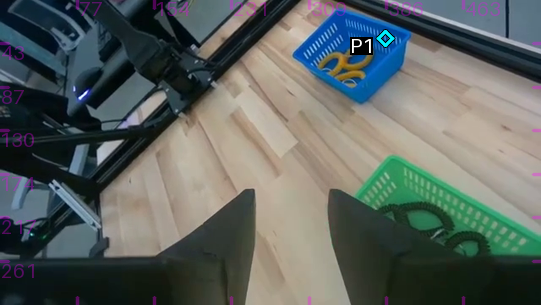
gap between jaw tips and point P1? ~39.8 cm
